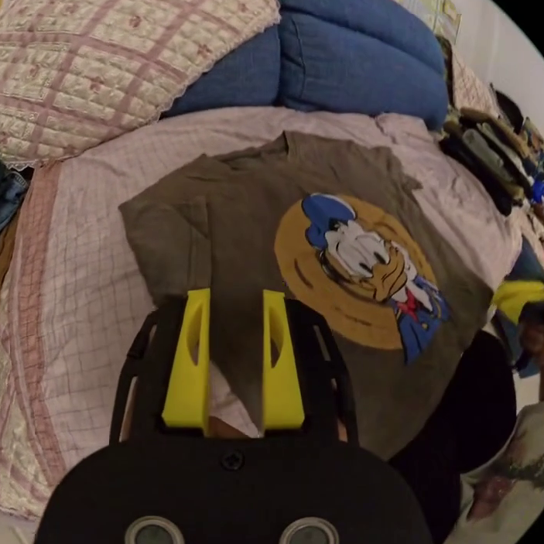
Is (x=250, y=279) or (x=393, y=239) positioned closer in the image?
(x=250, y=279)

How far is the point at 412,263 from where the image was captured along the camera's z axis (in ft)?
1.673

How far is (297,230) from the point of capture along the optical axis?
495 mm

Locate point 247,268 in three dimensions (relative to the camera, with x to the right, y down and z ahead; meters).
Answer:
(-0.048, -0.007, 0.426)

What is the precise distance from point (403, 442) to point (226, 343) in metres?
0.406

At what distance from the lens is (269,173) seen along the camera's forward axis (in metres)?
0.587

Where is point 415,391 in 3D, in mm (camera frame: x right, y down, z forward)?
(304, 230, 354)

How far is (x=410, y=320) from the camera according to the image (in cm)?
41.6

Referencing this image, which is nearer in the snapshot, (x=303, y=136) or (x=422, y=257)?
(x=422, y=257)

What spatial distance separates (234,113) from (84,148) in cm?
62.5

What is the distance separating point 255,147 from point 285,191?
0.241m

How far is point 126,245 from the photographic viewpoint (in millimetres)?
413

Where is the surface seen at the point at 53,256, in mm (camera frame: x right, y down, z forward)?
(-532, -55, 359)

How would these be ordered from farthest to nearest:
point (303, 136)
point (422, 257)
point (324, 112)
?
point (324, 112), point (303, 136), point (422, 257)

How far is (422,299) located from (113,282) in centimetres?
69.0

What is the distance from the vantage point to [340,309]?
1.321 ft

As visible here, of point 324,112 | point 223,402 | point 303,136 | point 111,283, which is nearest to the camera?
point 223,402

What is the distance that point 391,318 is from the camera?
0.410m

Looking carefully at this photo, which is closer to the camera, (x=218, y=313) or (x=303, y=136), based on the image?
(x=218, y=313)

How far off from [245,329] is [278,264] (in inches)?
5.91

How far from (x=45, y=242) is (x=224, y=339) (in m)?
0.555

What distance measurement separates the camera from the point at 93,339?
30.0 cm

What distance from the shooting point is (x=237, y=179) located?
1.835 ft
